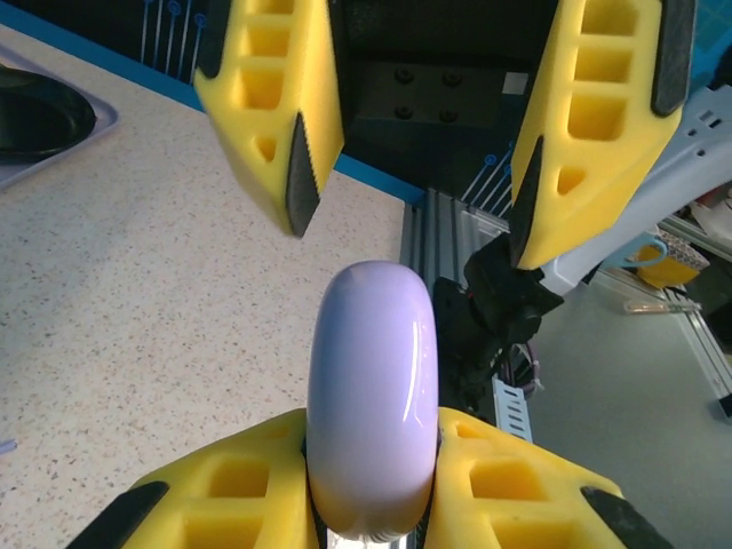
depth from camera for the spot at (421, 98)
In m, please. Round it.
Roughly 0.15 m.
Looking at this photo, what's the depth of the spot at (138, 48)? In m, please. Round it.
Roughly 0.64 m from the viewpoint.
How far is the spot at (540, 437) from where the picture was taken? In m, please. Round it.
Close to 0.48 m.
